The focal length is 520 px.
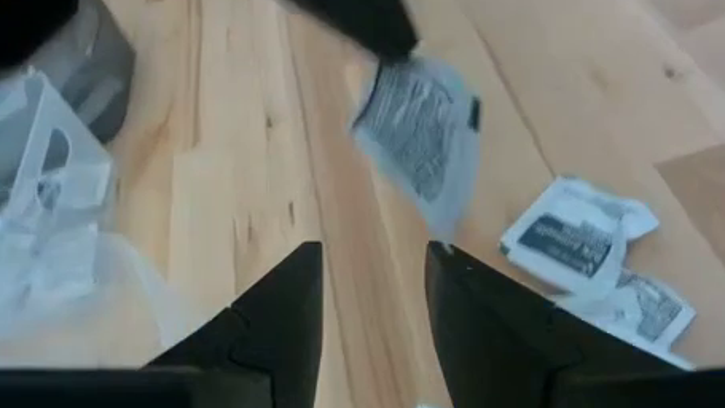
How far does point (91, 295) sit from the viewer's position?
1.005 feet

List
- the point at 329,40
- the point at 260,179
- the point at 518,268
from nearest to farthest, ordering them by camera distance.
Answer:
the point at 518,268 < the point at 260,179 < the point at 329,40

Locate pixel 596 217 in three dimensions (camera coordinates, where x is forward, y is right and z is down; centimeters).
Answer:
(23.9, 10.5, 0.6)

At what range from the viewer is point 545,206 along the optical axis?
252mm

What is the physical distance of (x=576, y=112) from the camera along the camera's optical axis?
0.916ft

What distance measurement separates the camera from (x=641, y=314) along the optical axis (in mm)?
213

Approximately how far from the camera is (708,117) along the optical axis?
256mm

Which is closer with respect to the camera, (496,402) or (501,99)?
(496,402)

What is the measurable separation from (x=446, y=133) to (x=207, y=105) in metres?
0.305

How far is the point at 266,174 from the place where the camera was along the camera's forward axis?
319mm

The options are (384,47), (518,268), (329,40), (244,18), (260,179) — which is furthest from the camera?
(244,18)

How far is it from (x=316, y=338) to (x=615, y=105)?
0.241m

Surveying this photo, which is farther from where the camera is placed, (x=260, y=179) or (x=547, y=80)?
(x=260, y=179)

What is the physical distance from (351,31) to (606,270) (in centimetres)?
16.7

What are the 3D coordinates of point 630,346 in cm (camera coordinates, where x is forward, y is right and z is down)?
(6.7, 3.3, 1.8)

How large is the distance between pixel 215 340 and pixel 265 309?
0.011 meters

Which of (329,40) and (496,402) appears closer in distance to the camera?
(496,402)

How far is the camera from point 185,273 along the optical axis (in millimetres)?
296

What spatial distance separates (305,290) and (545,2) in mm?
311

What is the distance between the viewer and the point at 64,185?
0.298 meters

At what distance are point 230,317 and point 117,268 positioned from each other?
27.8cm

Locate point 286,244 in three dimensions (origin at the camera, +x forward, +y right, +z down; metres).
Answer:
(0.287, -0.043, 0.022)

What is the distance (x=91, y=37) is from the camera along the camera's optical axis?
0.372 m
